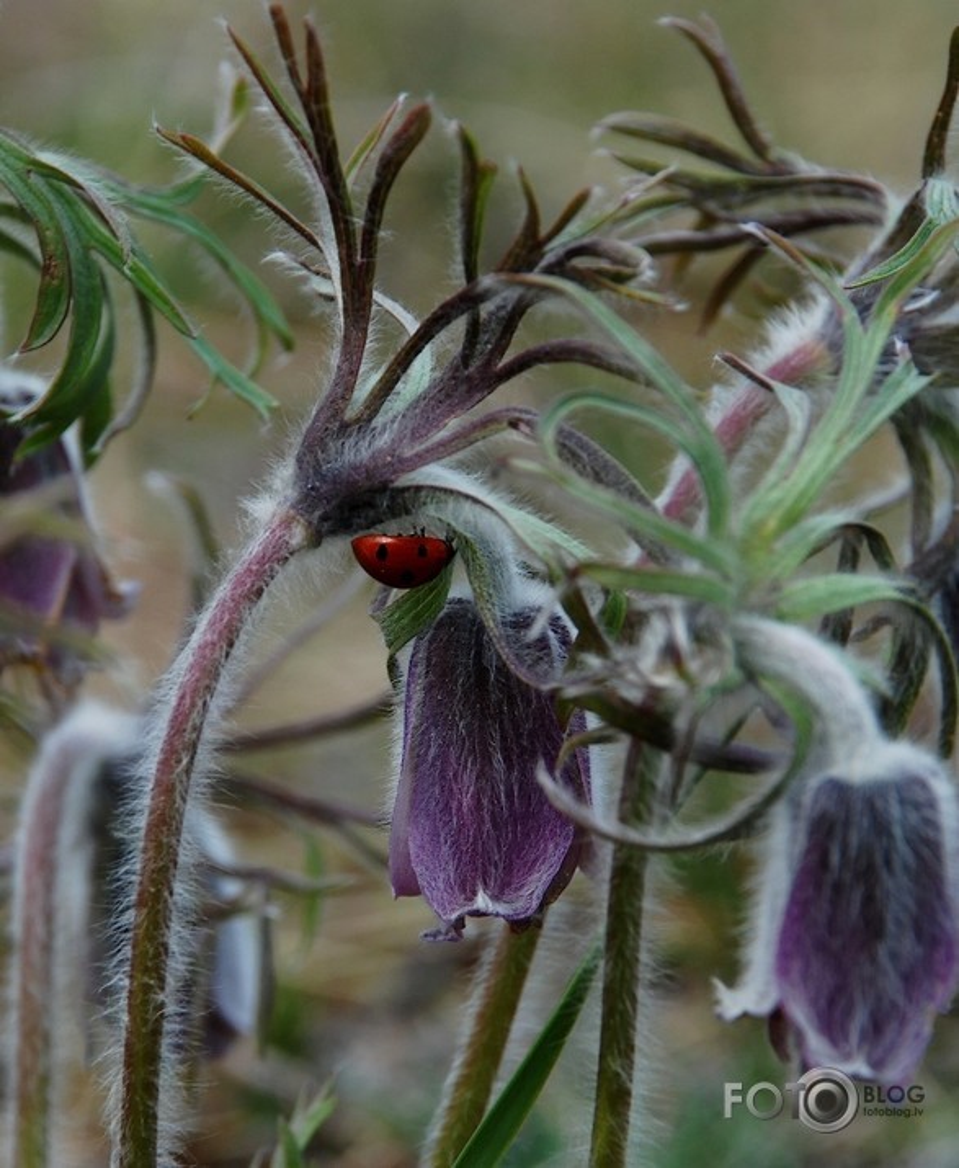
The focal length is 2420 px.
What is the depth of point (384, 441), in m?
0.183
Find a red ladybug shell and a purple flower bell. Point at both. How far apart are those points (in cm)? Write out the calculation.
Red ladybug shell: at (402, 559), depth ≈ 18.0 cm
Purple flower bell: at (484, 771), depth ≈ 17.9 cm
Difference across the image ≈ 1.7 cm
Depth difference = 18.0 - 17.9 = 0.1 cm
Total distance = √(difference across the image² + depth difference²) = √(1.7² + 0.1²) = 1.7 cm
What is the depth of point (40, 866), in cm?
22.5
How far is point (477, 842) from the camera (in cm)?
17.8
